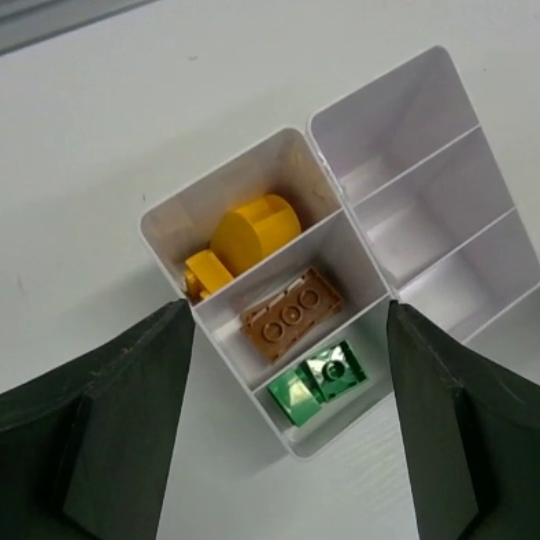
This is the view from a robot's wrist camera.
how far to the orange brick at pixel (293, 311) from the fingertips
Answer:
approx. 20.9 cm
